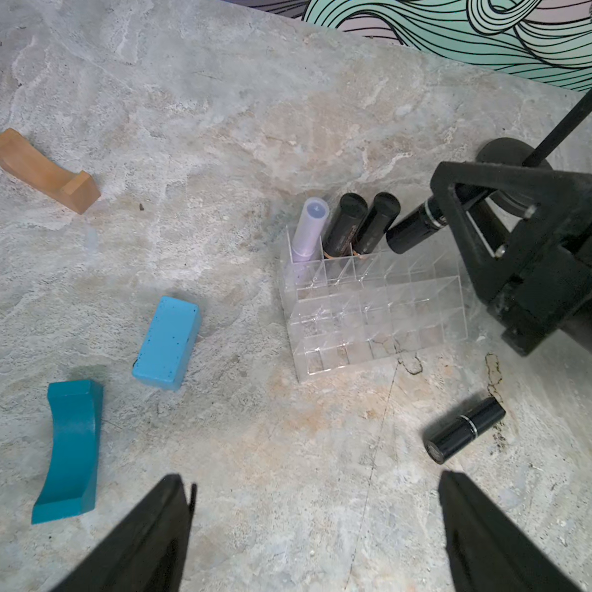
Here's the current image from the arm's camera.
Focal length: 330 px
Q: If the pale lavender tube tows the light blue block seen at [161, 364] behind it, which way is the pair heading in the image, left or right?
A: Right
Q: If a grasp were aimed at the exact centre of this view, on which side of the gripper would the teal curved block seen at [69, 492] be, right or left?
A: Left
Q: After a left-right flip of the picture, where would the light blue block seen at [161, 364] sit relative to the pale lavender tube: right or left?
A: Right
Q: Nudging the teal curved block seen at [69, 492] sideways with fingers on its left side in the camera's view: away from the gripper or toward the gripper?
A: Toward the gripper
